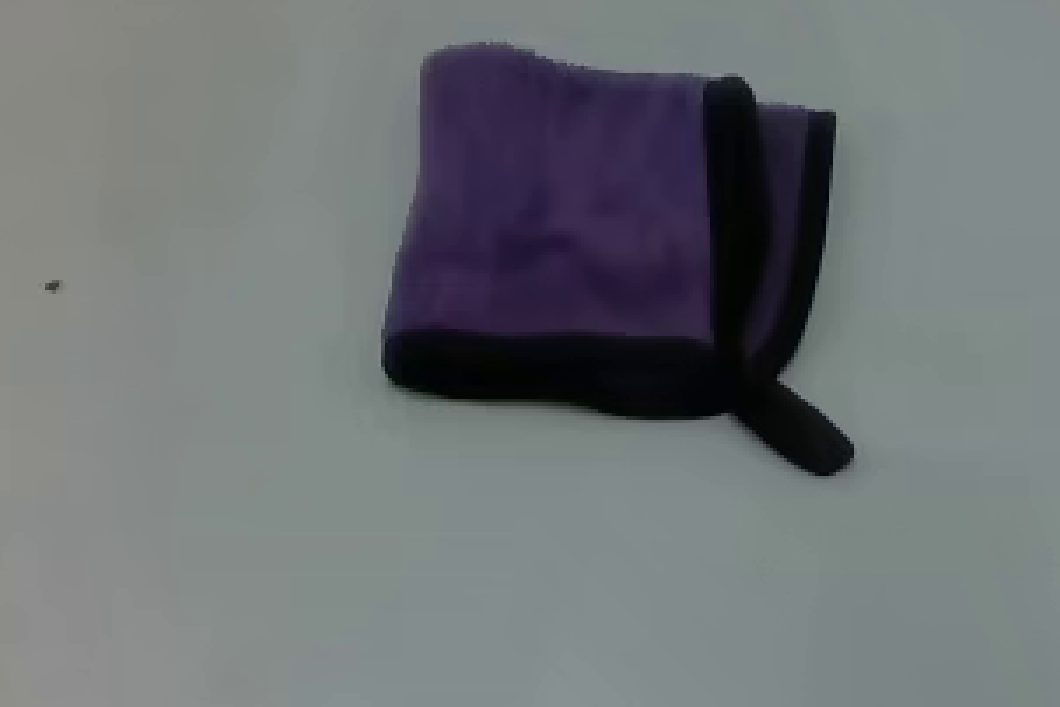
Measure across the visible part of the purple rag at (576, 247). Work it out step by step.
True span ≈ 11.1 cm
Edge pixels: (410, 223), (812, 282)
Span in pixels = √((812 − 410)² + (282 − 223)²) = 406 px
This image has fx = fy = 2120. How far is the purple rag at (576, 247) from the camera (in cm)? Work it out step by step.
Distance from the camera = focal length × true span / span in pixels = 2120 × 11.1 / 406 = 58.0 cm
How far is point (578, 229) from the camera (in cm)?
58.4
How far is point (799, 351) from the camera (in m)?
0.580
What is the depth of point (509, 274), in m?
0.574
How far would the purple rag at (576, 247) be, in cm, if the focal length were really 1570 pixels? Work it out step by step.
Distance from the camera = focal length × true span / span in pixels = 1570 × 11.1 / 406 = 42.9 cm
